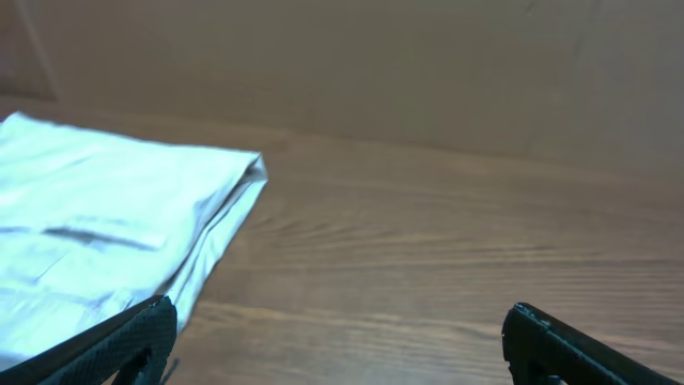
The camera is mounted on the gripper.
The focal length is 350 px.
depth to the cloth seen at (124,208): 30 cm
the cloth horizontal offset from tool tip: 19 cm left
